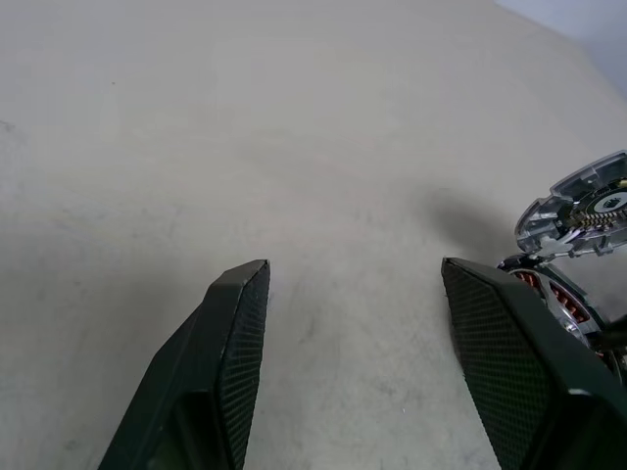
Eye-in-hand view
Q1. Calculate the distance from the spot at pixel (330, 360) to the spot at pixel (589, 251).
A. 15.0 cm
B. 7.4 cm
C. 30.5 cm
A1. A.

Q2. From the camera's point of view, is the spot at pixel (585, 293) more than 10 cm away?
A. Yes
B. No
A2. A.

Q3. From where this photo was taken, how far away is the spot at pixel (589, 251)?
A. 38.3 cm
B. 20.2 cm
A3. B.

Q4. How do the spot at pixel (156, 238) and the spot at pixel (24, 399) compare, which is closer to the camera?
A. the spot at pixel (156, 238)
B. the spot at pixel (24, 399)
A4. B.

